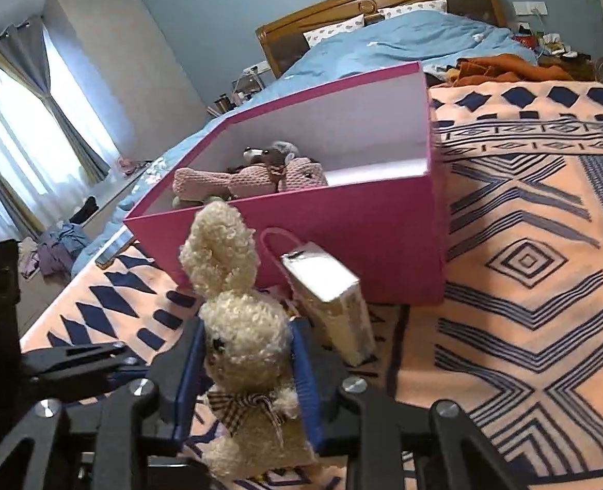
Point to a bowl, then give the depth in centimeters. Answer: No bowl in this image.
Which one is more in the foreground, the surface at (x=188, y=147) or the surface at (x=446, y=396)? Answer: surface at (x=446, y=396)
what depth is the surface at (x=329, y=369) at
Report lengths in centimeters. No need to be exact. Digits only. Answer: 9
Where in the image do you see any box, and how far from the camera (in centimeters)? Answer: (x=362, y=227), 19 centimeters
